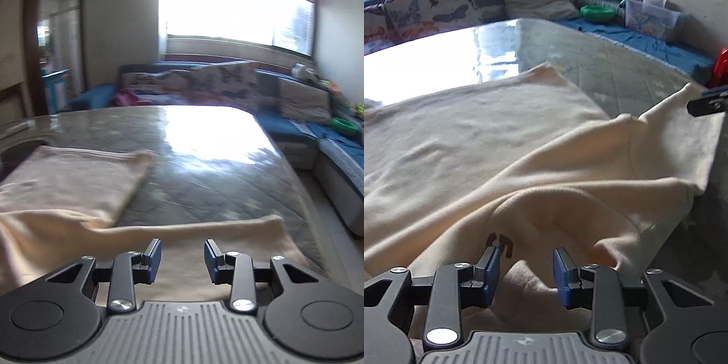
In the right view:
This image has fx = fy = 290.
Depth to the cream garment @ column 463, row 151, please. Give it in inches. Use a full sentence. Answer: Looking through the camera, the cream garment @ column 463, row 151 is about 9.9 inches away.
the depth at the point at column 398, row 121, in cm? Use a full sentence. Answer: The point at column 398, row 121 is at a depth of 28.9 centimetres.
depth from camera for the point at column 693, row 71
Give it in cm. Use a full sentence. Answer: The camera sees the point at column 693, row 71 at a depth of 134.6 centimetres.
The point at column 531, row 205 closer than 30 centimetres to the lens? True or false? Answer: True.
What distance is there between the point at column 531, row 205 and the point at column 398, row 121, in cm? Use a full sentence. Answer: The real-world distance between the point at column 531, row 205 and the point at column 398, row 121 is approximately 20.9 centimetres.
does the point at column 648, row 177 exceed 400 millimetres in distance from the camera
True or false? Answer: False.
